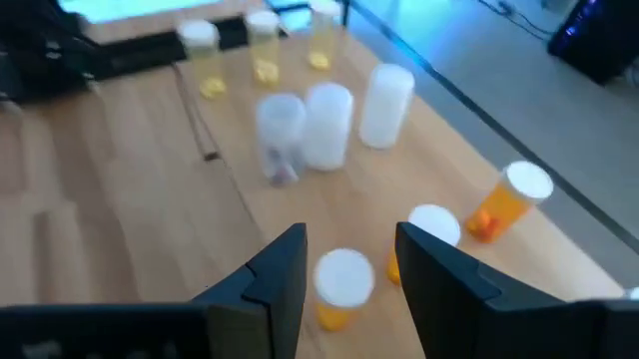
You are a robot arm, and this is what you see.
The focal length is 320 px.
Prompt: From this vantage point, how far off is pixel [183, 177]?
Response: Around 16.4 inches.

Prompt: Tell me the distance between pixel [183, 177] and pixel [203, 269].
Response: Approximately 5.2 inches.

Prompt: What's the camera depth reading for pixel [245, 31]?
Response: The camera is 23.8 inches from pixel [245, 31].

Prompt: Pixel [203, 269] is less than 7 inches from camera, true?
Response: no

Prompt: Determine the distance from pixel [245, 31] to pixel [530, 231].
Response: About 22.5 inches.

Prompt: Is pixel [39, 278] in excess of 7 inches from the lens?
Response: yes

